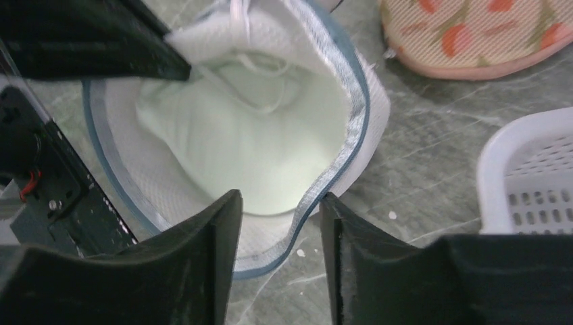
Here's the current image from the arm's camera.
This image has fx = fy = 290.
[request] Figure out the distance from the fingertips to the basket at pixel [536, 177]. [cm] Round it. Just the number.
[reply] 22
